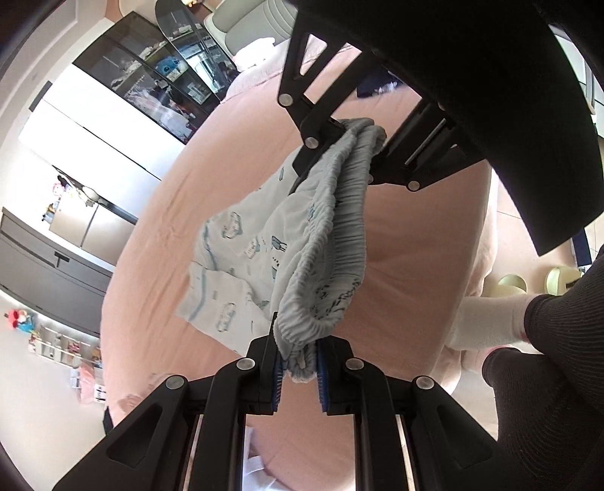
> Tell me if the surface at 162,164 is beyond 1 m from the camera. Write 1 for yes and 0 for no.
1
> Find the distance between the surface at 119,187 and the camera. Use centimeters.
142.5 cm
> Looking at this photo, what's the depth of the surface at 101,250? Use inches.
57.7 in
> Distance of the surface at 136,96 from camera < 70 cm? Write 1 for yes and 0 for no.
0
